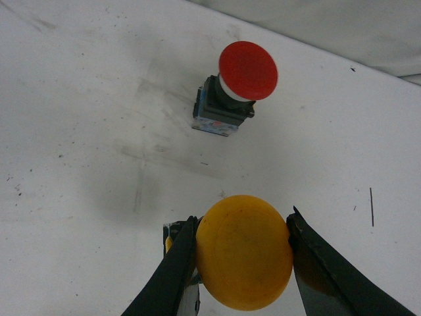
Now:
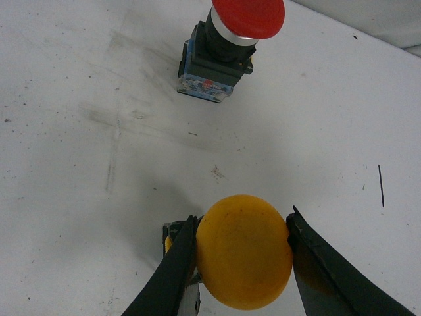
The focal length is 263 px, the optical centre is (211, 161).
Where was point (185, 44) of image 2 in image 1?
[199, 90]
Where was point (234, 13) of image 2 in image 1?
[236, 81]
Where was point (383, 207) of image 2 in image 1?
[372, 226]
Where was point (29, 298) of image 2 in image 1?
[77, 295]
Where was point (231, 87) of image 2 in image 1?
[237, 126]
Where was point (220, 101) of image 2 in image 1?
[227, 134]
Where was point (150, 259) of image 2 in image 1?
hidden
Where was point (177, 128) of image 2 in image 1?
[191, 159]
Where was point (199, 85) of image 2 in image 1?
[210, 124]
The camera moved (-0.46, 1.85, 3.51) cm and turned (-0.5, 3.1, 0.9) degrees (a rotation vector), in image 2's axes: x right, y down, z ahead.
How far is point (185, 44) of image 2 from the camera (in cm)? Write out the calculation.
In image 1: (199, 90)
Lens distortion: small
With the camera's turn undone = (199, 90) rotated by (0.5, -3.1, -0.9) degrees = (184, 88)
Parallax in y = 88 − 44 = 44 px
Pixels from centre = 88 − 161 = -73 px
Depth = (focal length × move down − pixels from centre × move ahead) / parallax = (263 × 1.85 − (-73) × 3.51) / 44 = (486.55 − (-256.23)) / 44 = 742.78 / 44 = 16.9 cm
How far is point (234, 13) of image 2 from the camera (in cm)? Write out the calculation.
In image 1: (236, 81)
Lens distortion: small
With the camera's turn undone = (236, 81) rotated by (0.5, -3.1, -0.9) degrees = (220, 79)
Parallax in y = 79 − 13 = 66 px
Pixels from centre = 79 − 161 = -82 px
Depth = (focal length × move down − pixels from centre × move ahead) / parallax = (263 × 1.85 − (-82) × 3.51) / 66 = (486.55 − (-287.82)) / 66 = 774.37 / 66 = 11.7 cm
